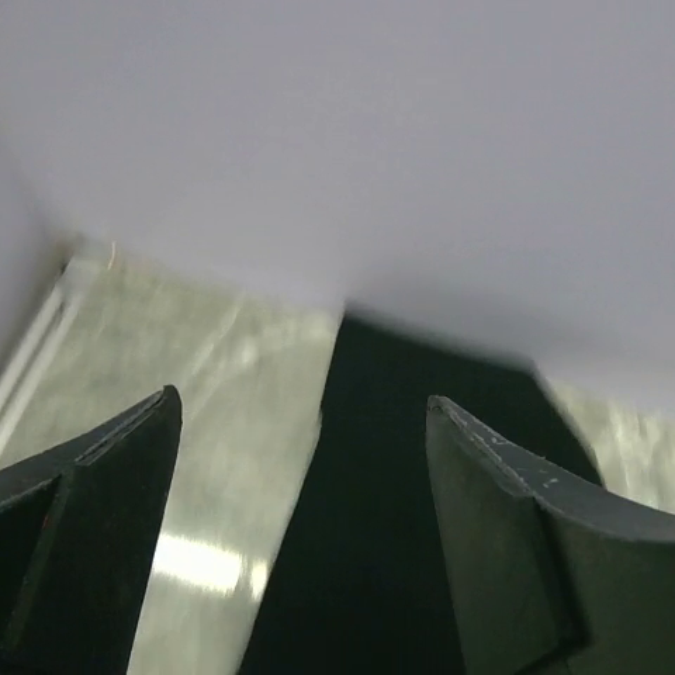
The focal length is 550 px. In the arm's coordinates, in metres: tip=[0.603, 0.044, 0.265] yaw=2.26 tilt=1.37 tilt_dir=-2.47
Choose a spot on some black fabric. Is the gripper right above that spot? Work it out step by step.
Black fabric: at (356, 598)
Spot straight below the gripper: (279, 537)
Gap right in the picture: about 0.049 m
Gap up in the picture: about -0.036 m
Picture right, in the arm's axes = (cos(yaw), sin(yaw)) = (cos(2.26), sin(2.26)) = (-0.636, 0.772)
Picture up, in the arm's axes = (-sin(yaw), cos(yaw)) = (-0.772, -0.636)
Move = gap right * picture right + gap up * picture up = 0.049 * (-0.636, 0.772) + (-0.036) * (-0.772, -0.636) = (-0.003, 0.061) m
New position = tip + move = (0.603, 0.044) + (-0.003, 0.061) = (0.600, 0.105) m
Distance to move = sqrt((-0.003)^2 + 0.061^2) = 0.061 m
Lined up (within 0.02 m)? 0.061 >= 0.02, so no
